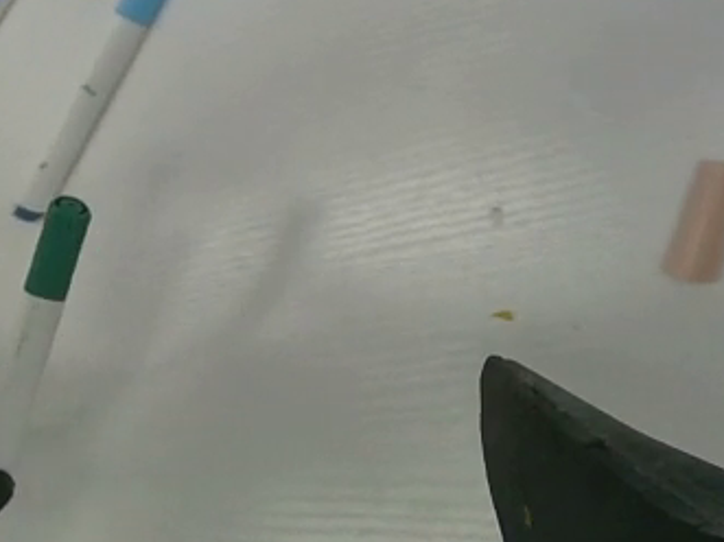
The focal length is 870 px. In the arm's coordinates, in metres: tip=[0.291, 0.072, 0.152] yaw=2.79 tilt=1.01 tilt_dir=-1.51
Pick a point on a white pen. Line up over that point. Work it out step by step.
White pen: at (138, 7)
Going straight down, the gripper lands at: (475, 335)
Offset right in the picture ≈ -0.117 m
Offset up in the picture ≈ 0.116 m
Picture right, in the arm's axes = (cos(yaw), sin(yaw)) = (cos(2.79), sin(2.79)) = (-0.939, 0.344)
Picture up, in the arm's axes = (-sin(yaw), cos(yaw)) = (-0.344, -0.939)
Move = offset right × picture right + offset up × picture up = -0.117 × (-0.939, 0.344) + 0.116 × (-0.344, -0.939) = (0.070, -0.149) m
Target = tip + move = (0.291, 0.072) + (0.070, -0.149) = (0.361, -0.077) m
Length of the move = √(0.070² + (-0.149)²) = 0.165 m
Already lined up (within 0.02 m)? 0.165 ≥ 0.02, so no
